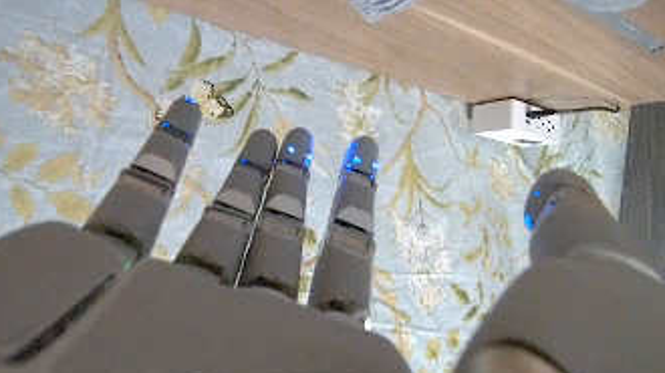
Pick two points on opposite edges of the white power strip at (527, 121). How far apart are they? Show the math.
Real span: about 14.2 cm
Edges: (470, 121), (559, 121)
Apparent span = 559 - 470 = 89 px
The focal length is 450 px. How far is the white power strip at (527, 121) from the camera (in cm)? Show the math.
Depth = focal length * real span / apparent span = 450 * 14.2 / 89 = 71.8 cm
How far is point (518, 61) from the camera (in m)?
0.535
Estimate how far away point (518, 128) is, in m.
0.680
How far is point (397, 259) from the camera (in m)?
0.625
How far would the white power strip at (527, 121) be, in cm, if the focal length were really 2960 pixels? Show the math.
Depth = focal length * real span / apparent span = 2960 * 14.2 / 89 = 472.3 cm
